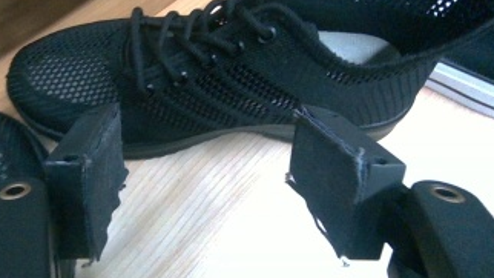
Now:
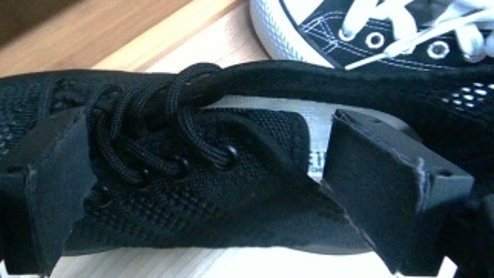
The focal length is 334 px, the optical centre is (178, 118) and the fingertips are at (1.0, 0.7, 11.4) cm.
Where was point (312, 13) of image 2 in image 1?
out of view
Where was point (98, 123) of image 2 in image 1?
[176, 32]
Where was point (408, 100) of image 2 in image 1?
[384, 9]
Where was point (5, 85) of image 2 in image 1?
[92, 25]
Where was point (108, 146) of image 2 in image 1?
[187, 41]
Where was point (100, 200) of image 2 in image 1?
[178, 86]
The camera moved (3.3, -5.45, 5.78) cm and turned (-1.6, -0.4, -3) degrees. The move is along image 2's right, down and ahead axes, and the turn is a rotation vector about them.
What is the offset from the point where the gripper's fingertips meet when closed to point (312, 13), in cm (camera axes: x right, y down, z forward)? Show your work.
Same point in image 1: out of view, so can't triangulate
Estimated depth ~ 20.6 cm
Right of the camera = (x - centre x) * depth / focal length = (312 - 178) * 20.6 / 334 = 8.3 cm
Down from the camera = (y - centre y) * depth / focal length = (13 - 118) * 20.6 / 334 = -6.5 cm
From the fingertips = (right, down, depth) - fingertips = (8.3, -6.5, 20.6) - (1.0, 0.7, 11.4) = (7.3, -7.2, 9.2) cm
Between the fingers? no
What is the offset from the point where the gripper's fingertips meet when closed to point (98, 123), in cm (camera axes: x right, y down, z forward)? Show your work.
Same point in image 1: (176, 32)
Lens distortion: small
Without the rotation = (176, 32) rotated by (1.6, 0.4, 3) degrees = (183, 22)
Parallax in y = 22 - 123 = -101 px
Pixels from centre = 22 - 118 = -96 px
Depth = (focal length * move down - pixels from centre * move ahead) / parallax = (334 * (-5.45) - (-96) * 5.78) / (-101) = (-1820.3 - (-554.88)) / (-101) = -1265.42 / (-101) = 12.5 cm
Right of the camera = (x - centre x) * depth / focal length = (98 - 178) * 12.5 / 334 = -3.0 cm
Down from the camera = (y - centre y) * depth / focal length = (123 - 118) * 12.5 / 334 = 0.2 cm
From the fingertips = (right, down, depth) - fingertips = (-3.0, 0.2, 12.5) - (1.0, 0.7, 11.4) = (-4.0, -0.5, 1.1) cm
Between the fingers? maybe
